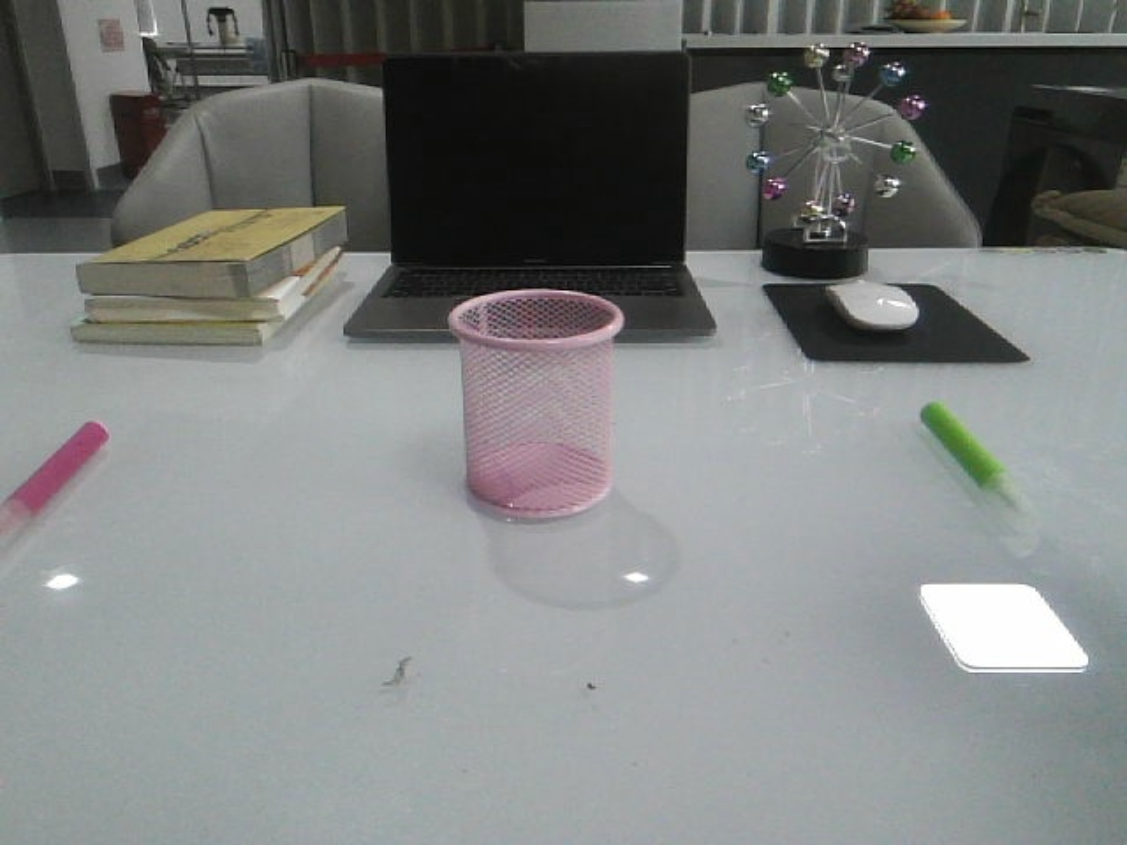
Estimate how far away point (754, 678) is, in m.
0.34
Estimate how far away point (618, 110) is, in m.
0.85
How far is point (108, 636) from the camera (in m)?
0.37
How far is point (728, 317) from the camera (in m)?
0.77
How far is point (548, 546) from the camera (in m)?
0.43
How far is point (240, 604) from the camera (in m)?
0.39
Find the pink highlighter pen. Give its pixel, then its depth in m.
(90, 437), 0.513 m
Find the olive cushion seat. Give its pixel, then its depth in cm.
(1099, 215), 156.1 cm
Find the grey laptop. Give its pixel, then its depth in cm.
(546, 168), 86.4 cm
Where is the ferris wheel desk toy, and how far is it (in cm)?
(814, 242), 87.5 cm
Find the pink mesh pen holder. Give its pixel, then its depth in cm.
(537, 360), 41.3 cm
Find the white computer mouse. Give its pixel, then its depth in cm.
(861, 303), 70.6 cm
